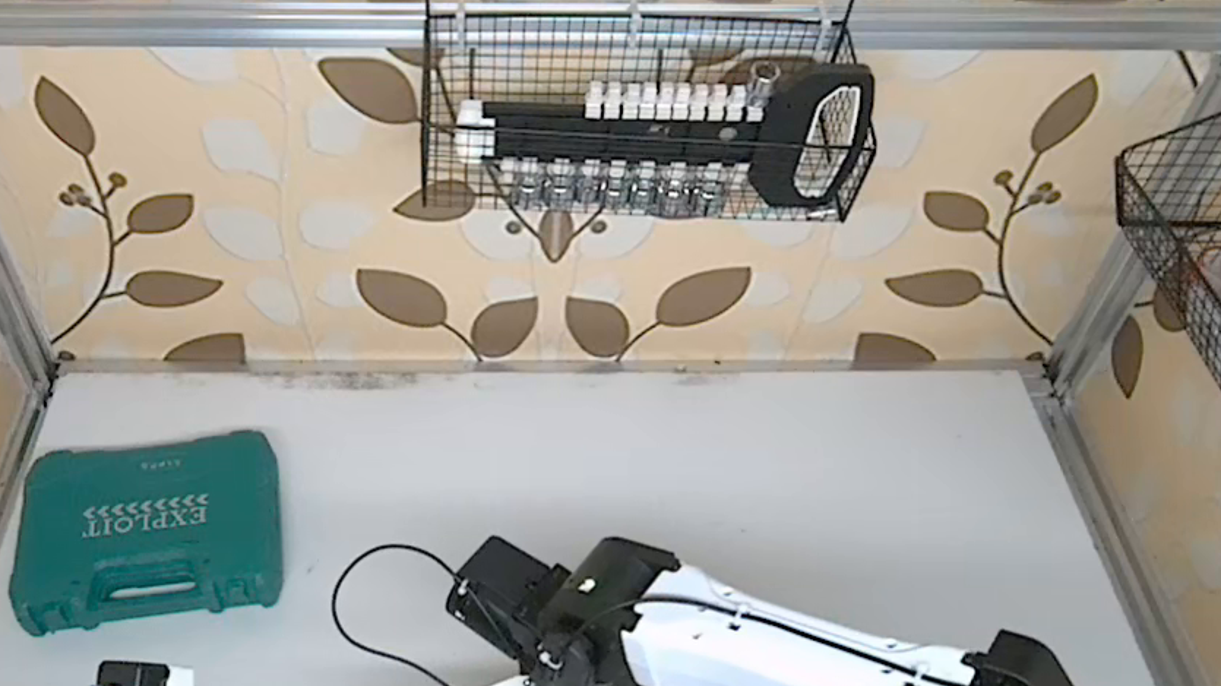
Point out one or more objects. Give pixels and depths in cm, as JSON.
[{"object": "green plastic tool case", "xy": [195, 525], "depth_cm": 103.2}]
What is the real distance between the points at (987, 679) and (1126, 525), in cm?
77.6
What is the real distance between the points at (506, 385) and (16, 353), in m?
0.557
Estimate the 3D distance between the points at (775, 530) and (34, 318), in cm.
84.7
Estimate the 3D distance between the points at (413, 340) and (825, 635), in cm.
77.4
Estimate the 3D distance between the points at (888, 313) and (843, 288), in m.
0.061
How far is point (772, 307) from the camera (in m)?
1.204
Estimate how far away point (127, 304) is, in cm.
120.2
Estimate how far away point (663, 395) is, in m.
1.214
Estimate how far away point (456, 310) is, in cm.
119.9
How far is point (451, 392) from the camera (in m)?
1.222
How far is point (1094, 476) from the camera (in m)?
1.187
